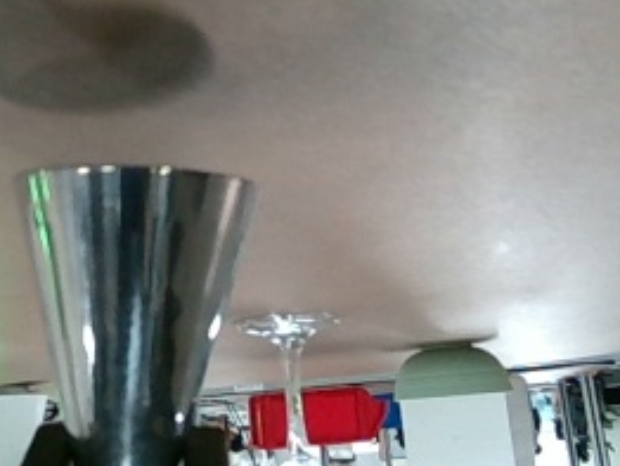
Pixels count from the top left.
* **nearer to lens (the small shiny metal cup at pixel <131, 301> / pixel <256, 254>):** the small shiny metal cup at pixel <131, 301>
* **depth at pixel <84, 55>:** 14.0 centimeters
* **pixel <588, 192>-pixel <218, 178> closer to camera:** pixel <218, 178>
* **pixel <147, 244> depth from viewpoint:** 12.8 centimeters
* **distance camera to pixel <88, 65>:** 14.4 centimeters
* **real distance the small shiny metal cup at pixel <131, 301> to pixel <88, 65>:** 4.1 centimeters
